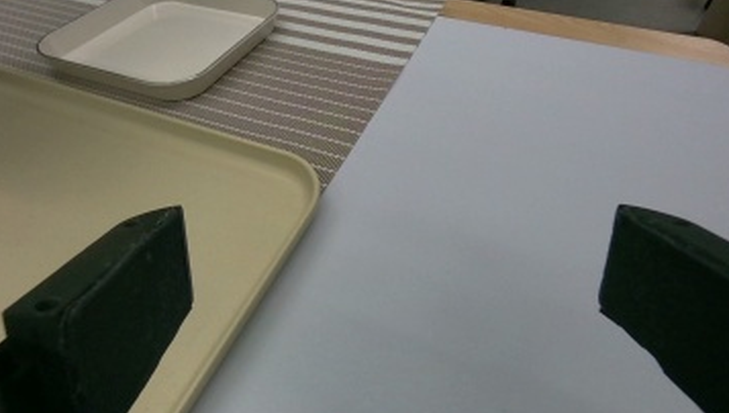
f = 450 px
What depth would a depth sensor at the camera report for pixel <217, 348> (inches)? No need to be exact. ~7 inches
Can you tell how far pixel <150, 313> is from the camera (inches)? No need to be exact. ~3 inches
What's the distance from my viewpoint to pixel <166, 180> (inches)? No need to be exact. ~10 inches
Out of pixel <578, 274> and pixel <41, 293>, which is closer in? Pixel <41, 293>
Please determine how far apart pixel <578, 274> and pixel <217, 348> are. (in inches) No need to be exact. ~7 inches
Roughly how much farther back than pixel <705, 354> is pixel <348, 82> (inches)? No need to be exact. ~10 inches
